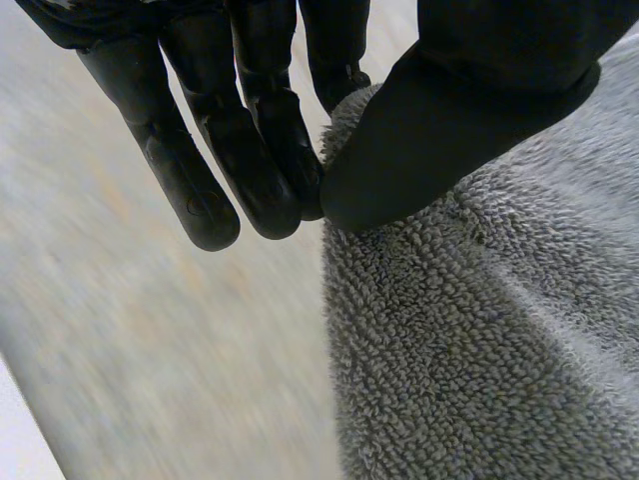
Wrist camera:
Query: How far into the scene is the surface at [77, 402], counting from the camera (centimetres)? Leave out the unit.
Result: 53.1
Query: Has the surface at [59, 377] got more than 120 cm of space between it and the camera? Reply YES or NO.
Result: NO.
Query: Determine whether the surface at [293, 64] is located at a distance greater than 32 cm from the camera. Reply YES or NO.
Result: YES.
